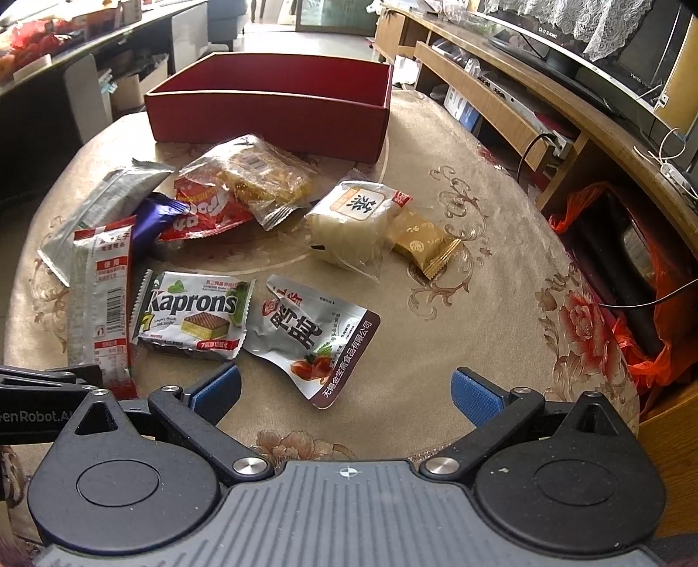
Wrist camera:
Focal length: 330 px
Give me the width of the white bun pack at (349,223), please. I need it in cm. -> roughly 5.7 cm
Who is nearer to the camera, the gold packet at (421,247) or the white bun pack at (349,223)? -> the white bun pack
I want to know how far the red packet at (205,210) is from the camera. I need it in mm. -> roughly 246 mm
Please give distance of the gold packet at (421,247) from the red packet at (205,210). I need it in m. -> roughly 0.180 m
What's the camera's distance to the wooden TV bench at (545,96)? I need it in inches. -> roughly 14.5 in
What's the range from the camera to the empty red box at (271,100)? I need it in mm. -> roughly 271 mm
